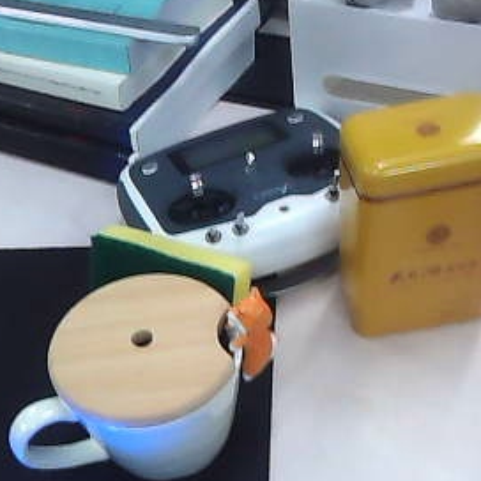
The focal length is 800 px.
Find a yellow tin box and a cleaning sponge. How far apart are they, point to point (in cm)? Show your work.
Yellow tin box: pixel (423, 213), depth ≈ 44.2 cm
Cleaning sponge: pixel (172, 266), depth ≈ 48.4 cm
Gap in the image plane ≈ 14.1 cm
Depth gap = 48.4 - 44.2 = 4.2 cm
Straight-line distance = sqrt(gap in the image plane^2 + depth gap^2) = sqrt(14.1^2 + 4.2^2) = 14.7 cm
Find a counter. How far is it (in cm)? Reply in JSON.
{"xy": [455, 435], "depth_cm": 46.2}
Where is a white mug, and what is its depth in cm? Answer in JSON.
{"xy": [138, 389], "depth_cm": 40.8}
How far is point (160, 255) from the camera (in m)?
0.487
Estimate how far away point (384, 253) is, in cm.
46.2
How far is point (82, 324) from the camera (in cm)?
44.4
